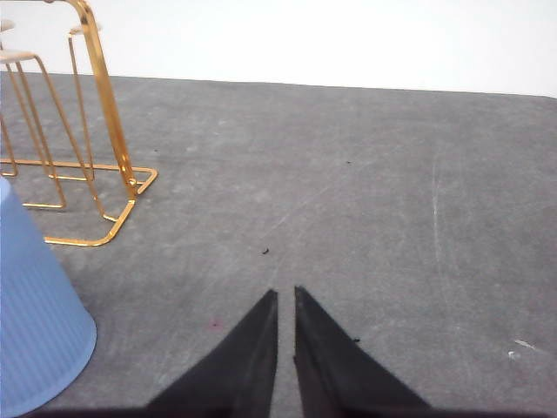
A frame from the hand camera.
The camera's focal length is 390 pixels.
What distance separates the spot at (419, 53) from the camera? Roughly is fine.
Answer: 0.64 m.
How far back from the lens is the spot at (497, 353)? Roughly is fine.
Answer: 0.24 m.
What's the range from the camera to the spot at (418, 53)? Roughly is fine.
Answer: 0.64 m.
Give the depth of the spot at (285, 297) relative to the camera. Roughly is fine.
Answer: 0.28 m.
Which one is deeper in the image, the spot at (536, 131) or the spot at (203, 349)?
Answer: The spot at (536, 131).
